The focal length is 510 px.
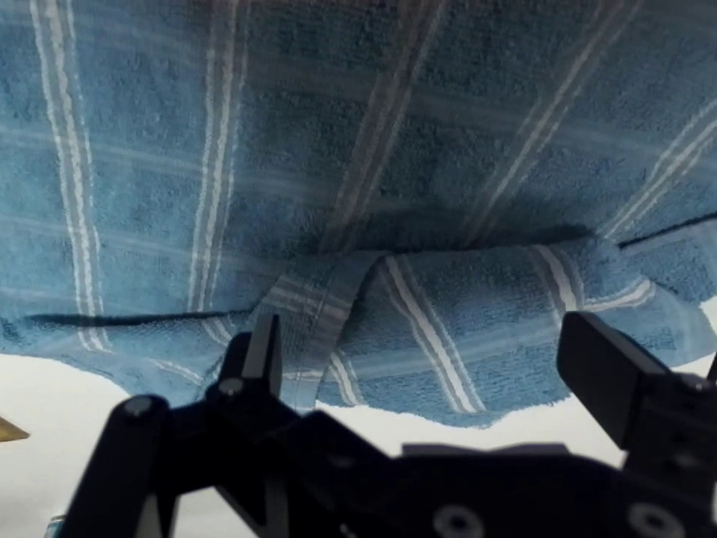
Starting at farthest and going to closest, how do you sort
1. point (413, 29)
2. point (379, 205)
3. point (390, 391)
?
point (390, 391), point (379, 205), point (413, 29)

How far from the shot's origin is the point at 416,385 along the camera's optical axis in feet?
0.83

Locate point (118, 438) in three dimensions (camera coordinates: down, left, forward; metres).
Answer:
(0.033, 0.046, 0.095)

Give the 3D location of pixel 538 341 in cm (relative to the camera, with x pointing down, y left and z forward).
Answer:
(3.1, -7.7, 22.6)

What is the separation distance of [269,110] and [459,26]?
7.0cm

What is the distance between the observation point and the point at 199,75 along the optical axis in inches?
6.85

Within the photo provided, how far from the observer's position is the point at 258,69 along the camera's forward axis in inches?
6.83

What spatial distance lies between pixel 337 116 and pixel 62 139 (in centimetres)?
10.8

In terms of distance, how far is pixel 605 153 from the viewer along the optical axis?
19.8 centimetres

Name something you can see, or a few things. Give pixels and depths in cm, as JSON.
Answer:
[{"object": "cloth", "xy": [145, 172], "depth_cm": 20.3}]

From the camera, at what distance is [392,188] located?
0.693 feet

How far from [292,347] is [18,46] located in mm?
161

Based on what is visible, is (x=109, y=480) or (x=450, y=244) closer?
(x=109, y=480)

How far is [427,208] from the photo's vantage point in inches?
8.66

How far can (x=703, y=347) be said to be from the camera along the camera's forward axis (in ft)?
0.86

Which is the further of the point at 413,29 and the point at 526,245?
the point at 526,245

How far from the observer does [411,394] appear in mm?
256

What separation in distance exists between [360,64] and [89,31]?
0.296 feet
